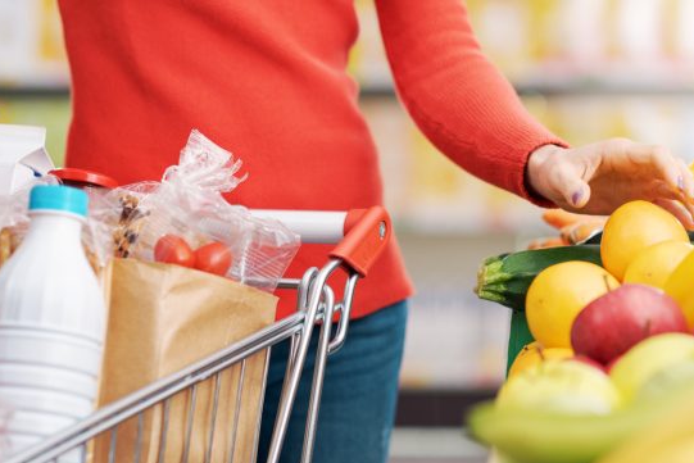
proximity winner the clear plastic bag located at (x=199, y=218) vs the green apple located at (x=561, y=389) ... the green apple
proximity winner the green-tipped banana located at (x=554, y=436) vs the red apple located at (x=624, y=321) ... the green-tipped banana
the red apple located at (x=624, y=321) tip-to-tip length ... 7.0 cm
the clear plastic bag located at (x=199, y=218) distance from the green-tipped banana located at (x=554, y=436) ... 46.6 cm
